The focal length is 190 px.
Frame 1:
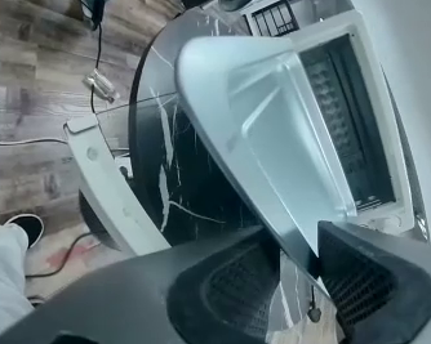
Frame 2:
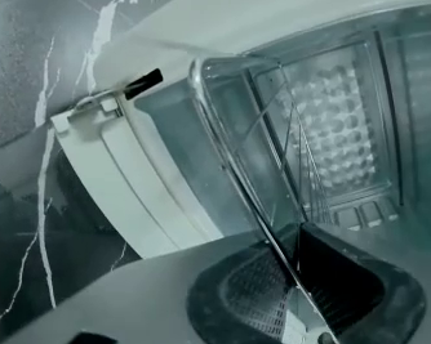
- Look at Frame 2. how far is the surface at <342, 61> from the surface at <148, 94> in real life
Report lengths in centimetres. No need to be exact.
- 28 cm.
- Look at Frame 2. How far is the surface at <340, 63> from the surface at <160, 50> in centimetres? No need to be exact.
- 27 cm.
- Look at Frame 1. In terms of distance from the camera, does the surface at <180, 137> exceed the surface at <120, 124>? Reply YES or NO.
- YES.
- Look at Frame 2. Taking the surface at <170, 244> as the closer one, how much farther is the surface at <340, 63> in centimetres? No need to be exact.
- 10 cm.
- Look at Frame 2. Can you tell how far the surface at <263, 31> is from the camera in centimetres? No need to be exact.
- 6 cm.
